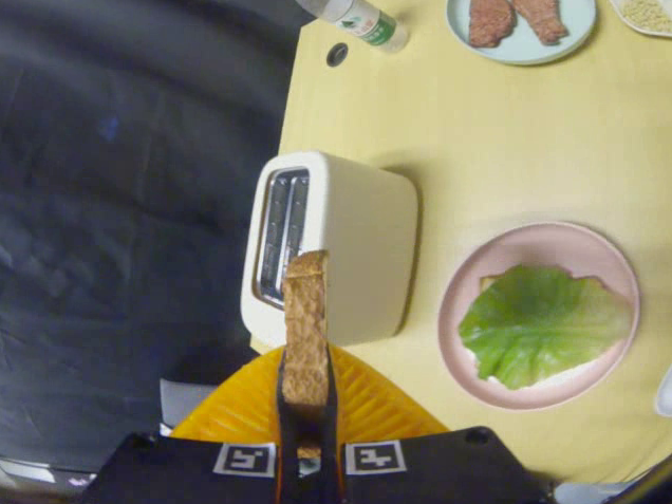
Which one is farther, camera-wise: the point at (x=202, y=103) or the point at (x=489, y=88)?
the point at (x=202, y=103)
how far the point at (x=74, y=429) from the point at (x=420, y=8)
That's roughly 64.3 inches.
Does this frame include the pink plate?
Yes.
